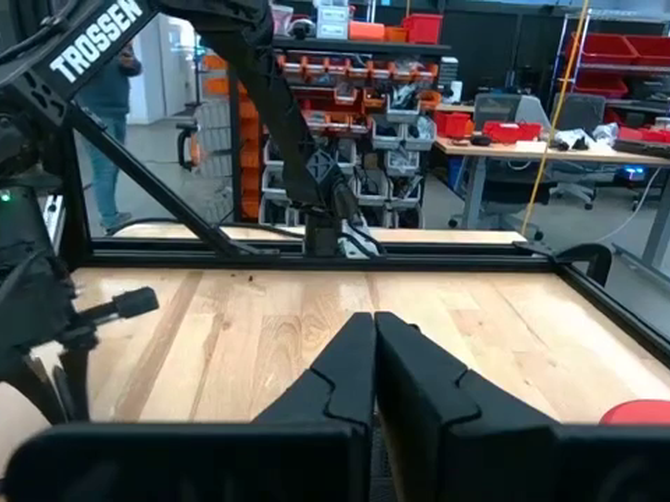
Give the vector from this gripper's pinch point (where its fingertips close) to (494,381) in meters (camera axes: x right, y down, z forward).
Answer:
(0.151, 0.112, 0.343)

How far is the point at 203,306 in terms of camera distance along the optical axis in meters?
0.557

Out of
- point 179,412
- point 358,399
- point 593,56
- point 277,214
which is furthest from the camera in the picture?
point 593,56

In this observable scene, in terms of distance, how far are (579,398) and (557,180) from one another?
3337 mm

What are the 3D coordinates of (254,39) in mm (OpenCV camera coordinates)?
(-84, -219, 465)

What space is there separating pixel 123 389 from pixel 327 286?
0.952ft

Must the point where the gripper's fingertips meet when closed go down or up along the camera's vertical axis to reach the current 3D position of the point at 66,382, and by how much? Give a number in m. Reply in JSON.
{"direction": "down", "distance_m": 0.082}

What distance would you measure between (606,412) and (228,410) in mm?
347

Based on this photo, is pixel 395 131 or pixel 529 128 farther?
pixel 529 128

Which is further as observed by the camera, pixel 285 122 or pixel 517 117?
pixel 517 117

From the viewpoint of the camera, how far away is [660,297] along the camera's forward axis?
2.483 metres

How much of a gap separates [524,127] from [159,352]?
236.4 cm

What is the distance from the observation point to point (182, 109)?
15.874ft

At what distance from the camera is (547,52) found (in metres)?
4.204

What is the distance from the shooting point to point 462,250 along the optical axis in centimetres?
73.2

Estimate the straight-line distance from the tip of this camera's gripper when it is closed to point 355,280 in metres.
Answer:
0.533

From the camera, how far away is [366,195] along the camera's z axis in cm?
230.5

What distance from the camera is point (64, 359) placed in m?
0.339

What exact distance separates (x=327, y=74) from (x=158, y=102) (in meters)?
3.209

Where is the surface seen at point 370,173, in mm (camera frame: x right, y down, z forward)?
(180, -396, 2312)

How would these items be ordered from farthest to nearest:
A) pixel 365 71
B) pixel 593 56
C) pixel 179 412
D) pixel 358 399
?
pixel 593 56 → pixel 365 71 → pixel 179 412 → pixel 358 399

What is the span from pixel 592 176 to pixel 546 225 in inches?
31.81

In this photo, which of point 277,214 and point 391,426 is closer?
point 391,426

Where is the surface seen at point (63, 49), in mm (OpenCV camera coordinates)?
(-204, -152, 333)

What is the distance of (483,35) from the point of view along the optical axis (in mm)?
4142

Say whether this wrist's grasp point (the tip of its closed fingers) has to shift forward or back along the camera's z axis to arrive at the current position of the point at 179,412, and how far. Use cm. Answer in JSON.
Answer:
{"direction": "forward", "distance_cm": 28.0}

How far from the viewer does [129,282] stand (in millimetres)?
603
